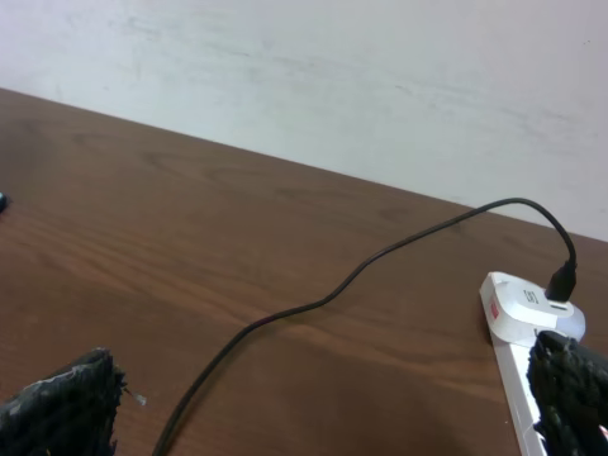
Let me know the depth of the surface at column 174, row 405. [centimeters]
26.2 centimeters
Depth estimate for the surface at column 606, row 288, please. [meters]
0.473 meters
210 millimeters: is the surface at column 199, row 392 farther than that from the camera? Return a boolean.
true
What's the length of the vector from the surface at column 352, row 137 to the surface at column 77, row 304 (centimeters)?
41.4 centimeters
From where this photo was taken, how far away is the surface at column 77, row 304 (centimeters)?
32.1 centimeters
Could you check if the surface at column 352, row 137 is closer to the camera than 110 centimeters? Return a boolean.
true
